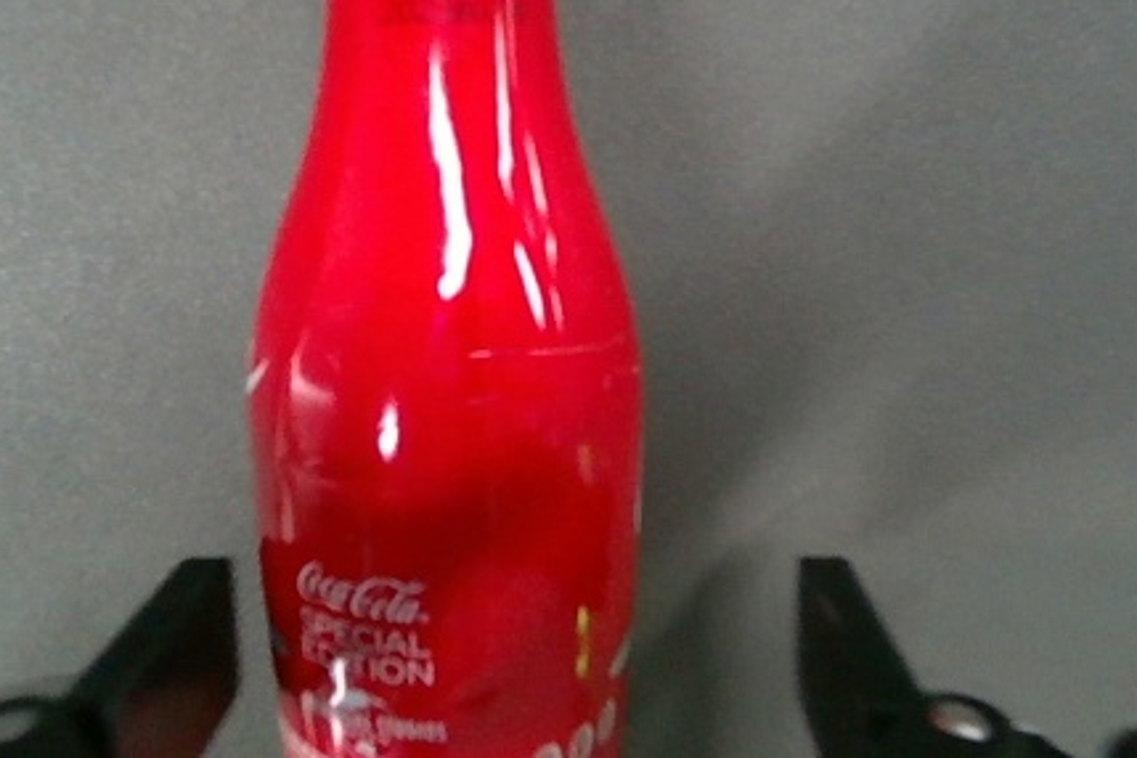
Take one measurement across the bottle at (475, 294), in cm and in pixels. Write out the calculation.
Physical span ≈ 4.2 cm
Edge pixels: (263, 294), (626, 294)
Span in the image = 626 − 263 = 363 px
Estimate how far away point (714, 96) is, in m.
0.15
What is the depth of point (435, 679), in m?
0.11
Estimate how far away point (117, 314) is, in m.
0.15
